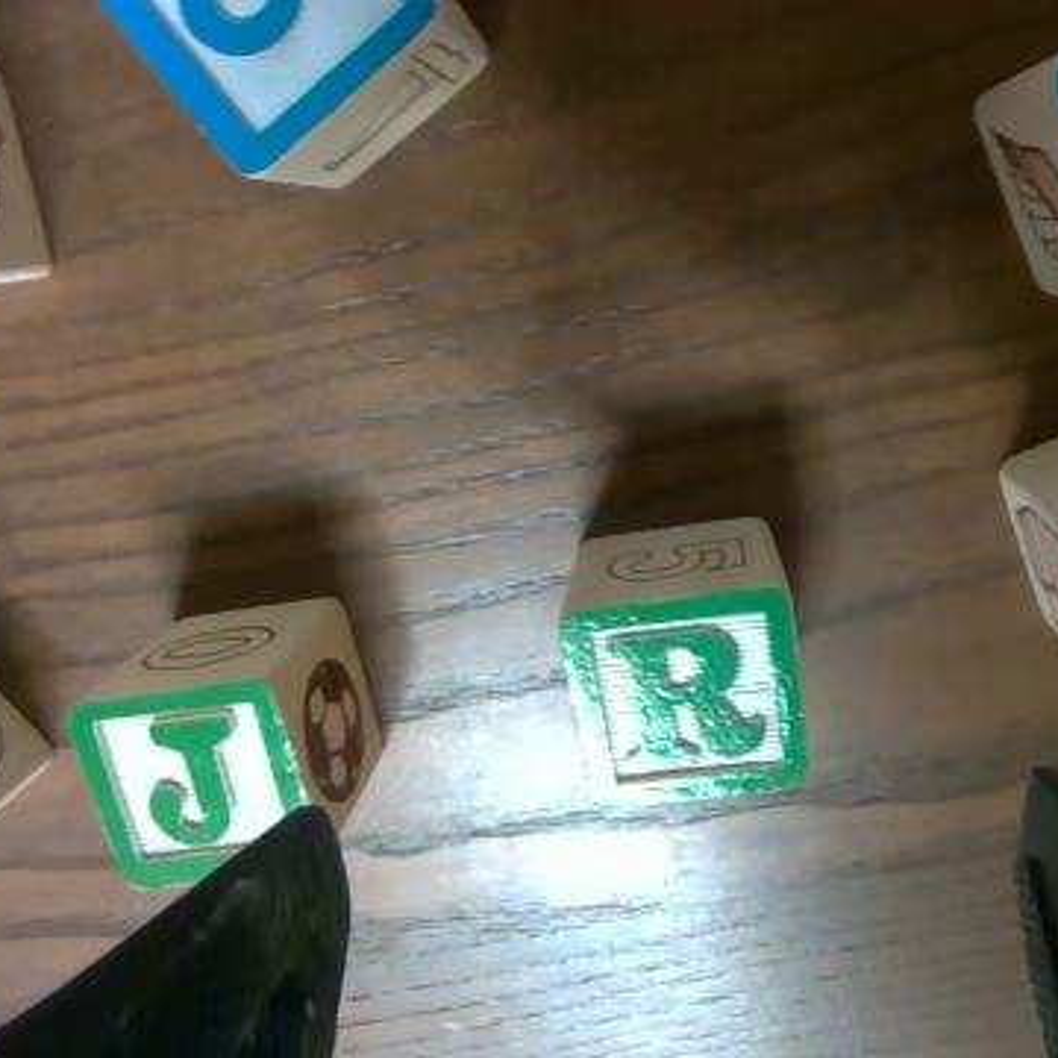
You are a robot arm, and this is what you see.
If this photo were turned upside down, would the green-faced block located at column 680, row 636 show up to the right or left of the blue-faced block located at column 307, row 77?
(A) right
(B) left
(B)
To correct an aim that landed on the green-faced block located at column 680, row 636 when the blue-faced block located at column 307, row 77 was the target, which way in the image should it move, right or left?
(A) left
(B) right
(A)
